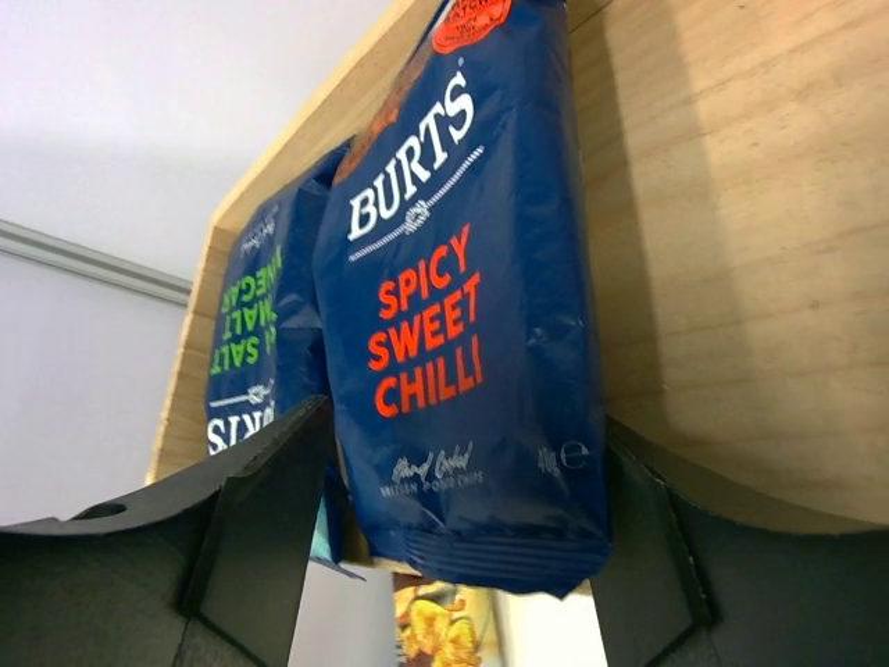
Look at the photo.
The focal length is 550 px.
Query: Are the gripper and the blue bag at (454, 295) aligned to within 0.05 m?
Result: Yes.
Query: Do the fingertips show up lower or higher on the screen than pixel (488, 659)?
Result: Higher.
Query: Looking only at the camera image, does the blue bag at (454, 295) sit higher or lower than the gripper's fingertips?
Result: Higher.
